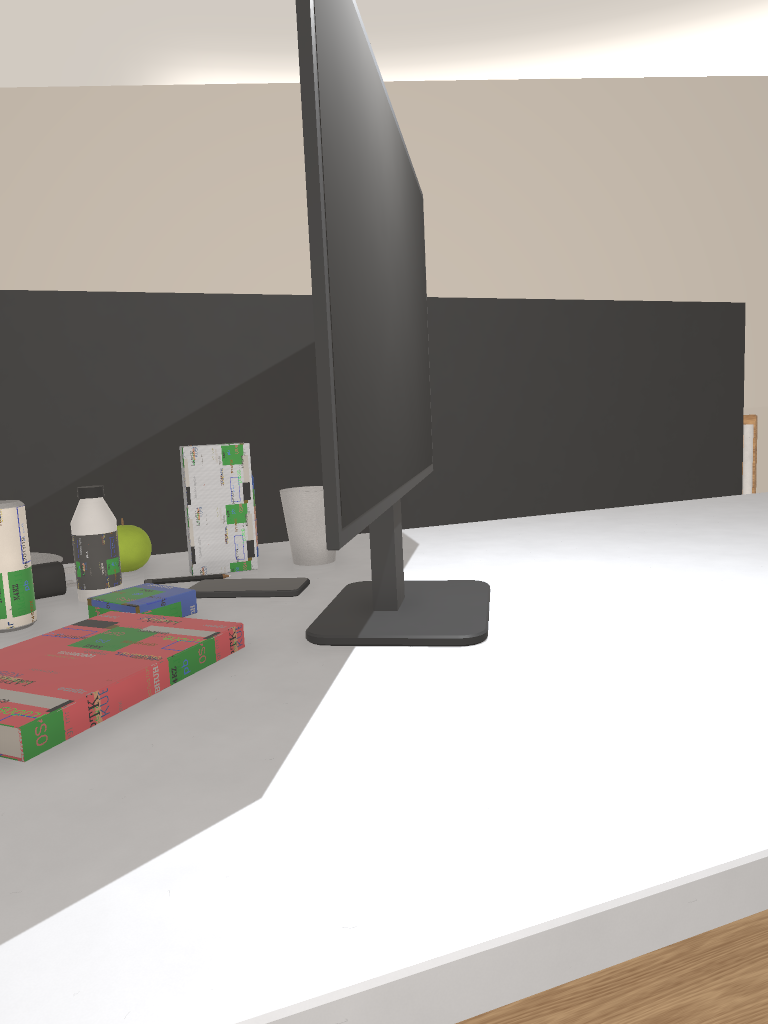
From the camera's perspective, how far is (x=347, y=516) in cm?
44.9

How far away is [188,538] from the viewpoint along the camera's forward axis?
3.230 feet

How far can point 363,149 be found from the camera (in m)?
0.535

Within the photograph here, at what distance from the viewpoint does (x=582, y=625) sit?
675mm

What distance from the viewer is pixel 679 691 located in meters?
0.508

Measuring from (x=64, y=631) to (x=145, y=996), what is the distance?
45.1cm

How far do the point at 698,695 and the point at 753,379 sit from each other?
3759 millimetres

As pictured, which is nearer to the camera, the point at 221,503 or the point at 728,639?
the point at 728,639

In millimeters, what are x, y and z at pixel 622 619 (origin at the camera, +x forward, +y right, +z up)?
(688, 230, -104)

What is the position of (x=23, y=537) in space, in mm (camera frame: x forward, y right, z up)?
(748, -378, -27)

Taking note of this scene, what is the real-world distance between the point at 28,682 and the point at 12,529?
26.9cm

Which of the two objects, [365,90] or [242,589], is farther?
[242,589]

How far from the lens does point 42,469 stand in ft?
4.042

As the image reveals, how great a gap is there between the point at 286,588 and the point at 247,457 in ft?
0.751

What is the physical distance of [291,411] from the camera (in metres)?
1.372

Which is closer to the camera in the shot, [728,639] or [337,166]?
[337,166]

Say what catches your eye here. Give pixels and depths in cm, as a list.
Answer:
- box (219, 508): 97.9 cm
- cup (306, 525): 100.3 cm

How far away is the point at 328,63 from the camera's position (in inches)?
16.82
